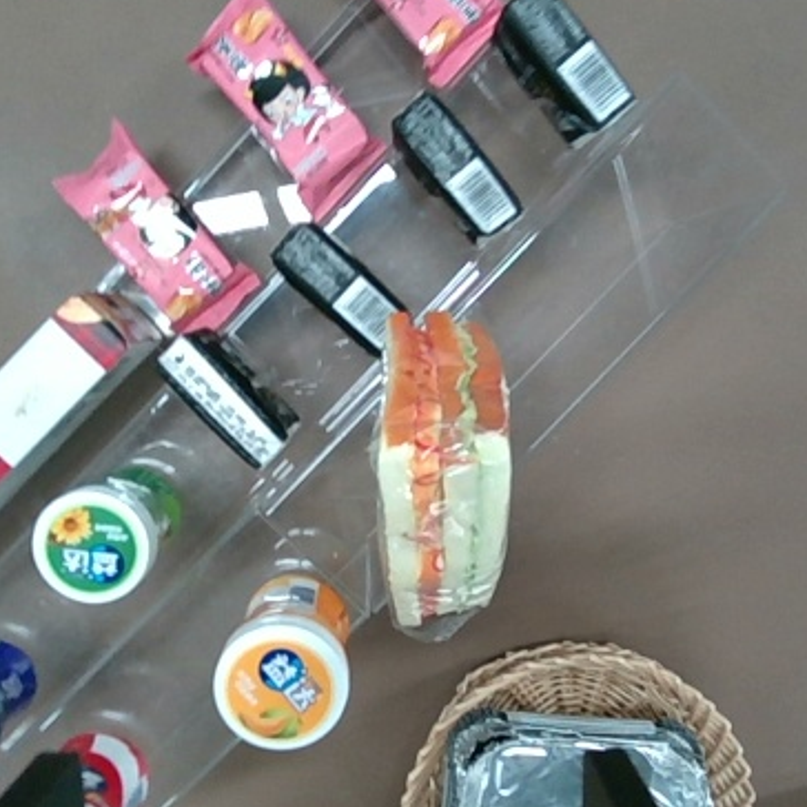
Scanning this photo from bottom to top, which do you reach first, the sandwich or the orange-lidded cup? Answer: The orange-lidded cup.
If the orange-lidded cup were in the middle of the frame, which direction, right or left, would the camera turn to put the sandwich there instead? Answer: Right.
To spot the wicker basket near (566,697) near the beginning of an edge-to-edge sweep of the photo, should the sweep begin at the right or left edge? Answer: Right.
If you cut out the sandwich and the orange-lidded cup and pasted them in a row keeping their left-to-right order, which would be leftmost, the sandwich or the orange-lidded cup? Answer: The orange-lidded cup.
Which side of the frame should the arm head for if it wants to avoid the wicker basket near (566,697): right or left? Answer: Left.
